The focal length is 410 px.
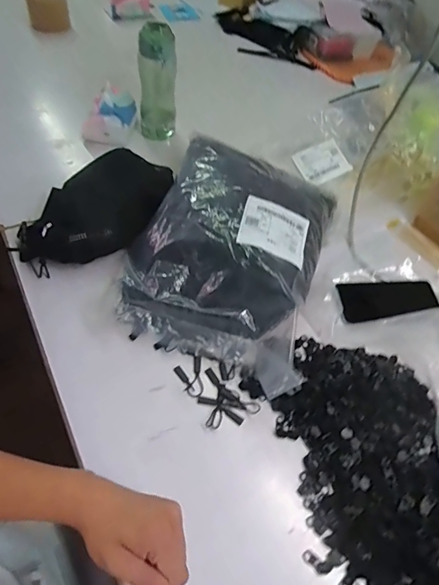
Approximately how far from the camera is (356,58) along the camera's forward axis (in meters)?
1.124

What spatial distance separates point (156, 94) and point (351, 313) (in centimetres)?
57.7

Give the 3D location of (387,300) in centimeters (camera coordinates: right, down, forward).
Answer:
(26.6, 1.3, 64.5)

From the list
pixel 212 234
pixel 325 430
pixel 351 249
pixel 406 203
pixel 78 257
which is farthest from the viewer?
pixel 406 203

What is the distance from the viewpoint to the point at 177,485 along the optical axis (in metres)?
0.470

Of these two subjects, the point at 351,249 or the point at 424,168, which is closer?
the point at 351,249

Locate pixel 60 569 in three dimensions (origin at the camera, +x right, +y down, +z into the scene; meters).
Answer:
(-0.182, 0.316, 0.483)

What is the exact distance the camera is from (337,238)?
700 mm

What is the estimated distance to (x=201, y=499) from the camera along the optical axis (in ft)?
1.524

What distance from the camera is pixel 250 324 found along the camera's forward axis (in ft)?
1.726

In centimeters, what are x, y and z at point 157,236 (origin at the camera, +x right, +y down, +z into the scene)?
(-8.9, -8.1, 58.5)

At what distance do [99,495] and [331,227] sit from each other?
1.789 ft

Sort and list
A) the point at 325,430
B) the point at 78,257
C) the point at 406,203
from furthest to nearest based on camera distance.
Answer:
the point at 406,203
the point at 78,257
the point at 325,430

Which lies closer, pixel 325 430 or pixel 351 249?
pixel 325 430

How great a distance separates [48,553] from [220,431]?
233 mm

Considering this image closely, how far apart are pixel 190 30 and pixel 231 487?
1269mm

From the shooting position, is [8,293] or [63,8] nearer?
[63,8]

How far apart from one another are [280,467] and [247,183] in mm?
392

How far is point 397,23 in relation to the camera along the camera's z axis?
2.152 m

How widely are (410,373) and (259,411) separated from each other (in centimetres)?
22.6

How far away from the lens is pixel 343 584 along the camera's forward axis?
0.424m

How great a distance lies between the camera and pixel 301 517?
45.7 cm

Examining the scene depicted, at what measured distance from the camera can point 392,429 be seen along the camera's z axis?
0.498 metres
